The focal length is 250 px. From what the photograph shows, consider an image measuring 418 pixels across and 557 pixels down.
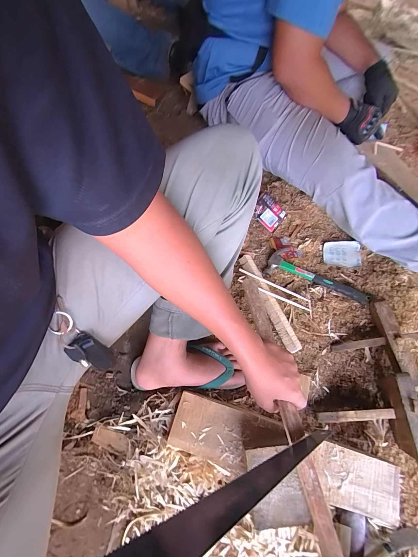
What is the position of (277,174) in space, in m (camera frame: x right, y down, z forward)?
(0.191, -0.290, 0.706)

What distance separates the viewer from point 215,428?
0.479 metres

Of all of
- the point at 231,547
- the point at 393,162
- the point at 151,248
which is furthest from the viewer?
the point at 393,162

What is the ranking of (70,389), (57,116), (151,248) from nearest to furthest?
(57,116) < (151,248) < (70,389)

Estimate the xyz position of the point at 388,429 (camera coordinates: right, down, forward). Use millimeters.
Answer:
(360, 302, 510)

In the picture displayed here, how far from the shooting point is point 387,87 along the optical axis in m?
0.699

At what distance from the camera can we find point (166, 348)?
0.483 meters

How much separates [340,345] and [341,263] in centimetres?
22.4

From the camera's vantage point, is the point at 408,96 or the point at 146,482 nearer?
the point at 146,482

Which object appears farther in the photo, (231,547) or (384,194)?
(384,194)

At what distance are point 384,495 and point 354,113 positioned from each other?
2.874ft

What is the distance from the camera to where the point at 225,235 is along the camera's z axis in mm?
393

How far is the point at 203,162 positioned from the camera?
0.351 meters

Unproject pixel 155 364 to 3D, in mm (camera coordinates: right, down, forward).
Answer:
(-106, 169, 500)

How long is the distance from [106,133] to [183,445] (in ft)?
1.667

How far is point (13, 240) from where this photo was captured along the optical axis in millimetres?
177

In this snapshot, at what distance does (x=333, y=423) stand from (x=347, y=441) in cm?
3.8

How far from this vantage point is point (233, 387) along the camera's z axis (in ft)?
1.819

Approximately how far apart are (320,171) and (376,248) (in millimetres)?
255

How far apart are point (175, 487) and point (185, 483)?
2.0 centimetres

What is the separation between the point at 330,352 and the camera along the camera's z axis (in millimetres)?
589

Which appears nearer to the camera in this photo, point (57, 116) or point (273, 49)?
point (57, 116)

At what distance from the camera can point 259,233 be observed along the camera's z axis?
2.459 ft
